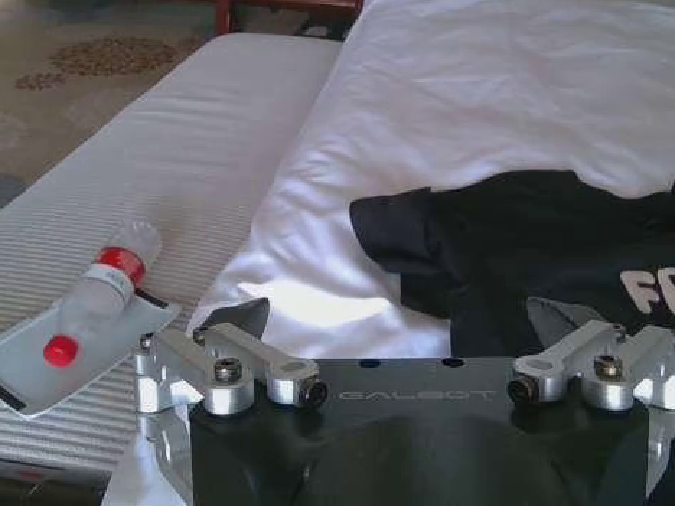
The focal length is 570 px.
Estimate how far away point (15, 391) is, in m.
0.593
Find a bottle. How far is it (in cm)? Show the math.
Location: (95, 302)
Opposite edges: (48, 360), (154, 227)
Size in pixels = √((154 − 48)² + (360 − 227)²) = 170 px
Actual size ≈ 21.0 cm
Distance = focal length × actual size ÷ size in pixels = 570 × 21.0 ÷ 170 = 70.4 cm
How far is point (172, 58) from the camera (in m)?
2.768
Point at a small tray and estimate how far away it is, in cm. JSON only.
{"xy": [9, 365], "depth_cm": 62.2}
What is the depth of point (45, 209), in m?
0.889
